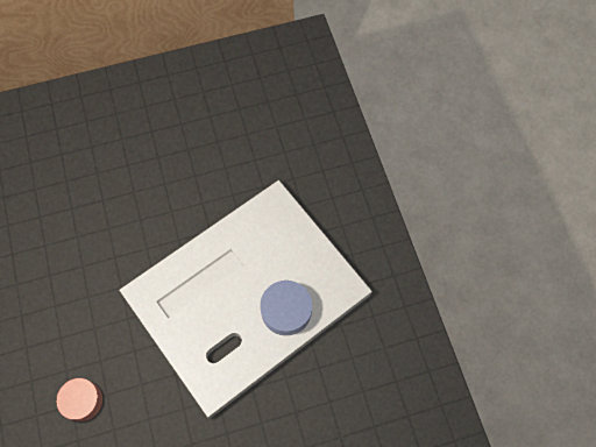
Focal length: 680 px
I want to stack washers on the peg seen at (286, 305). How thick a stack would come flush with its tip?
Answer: 0.022 meters
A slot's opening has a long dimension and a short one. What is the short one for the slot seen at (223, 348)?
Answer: 0.017 meters
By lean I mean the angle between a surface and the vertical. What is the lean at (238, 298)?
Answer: 90 deg
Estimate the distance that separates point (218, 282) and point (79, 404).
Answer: 0.185 meters
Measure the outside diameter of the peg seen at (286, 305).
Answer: 0.054 meters
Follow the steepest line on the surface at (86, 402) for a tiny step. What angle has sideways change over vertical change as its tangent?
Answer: 90 deg
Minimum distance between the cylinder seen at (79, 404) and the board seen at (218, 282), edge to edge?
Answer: 0.073 meters
